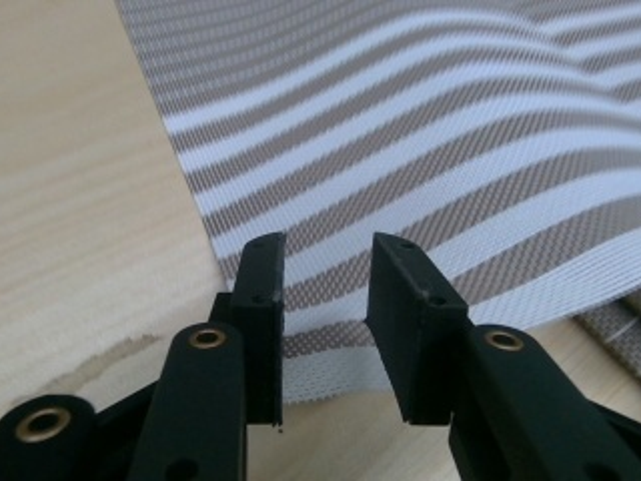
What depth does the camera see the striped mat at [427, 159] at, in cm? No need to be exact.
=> Roughly 17 centimeters from the viewpoint.
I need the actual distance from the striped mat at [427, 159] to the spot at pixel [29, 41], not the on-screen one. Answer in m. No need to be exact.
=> They're about 0.20 meters apart.
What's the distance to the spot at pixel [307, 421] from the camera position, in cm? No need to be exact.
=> Depth: 13 centimeters.
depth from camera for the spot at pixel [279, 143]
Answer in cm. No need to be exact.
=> The camera is 19 centimeters from the spot at pixel [279, 143].
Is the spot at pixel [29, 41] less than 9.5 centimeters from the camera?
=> no
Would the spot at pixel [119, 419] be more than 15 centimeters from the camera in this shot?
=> no
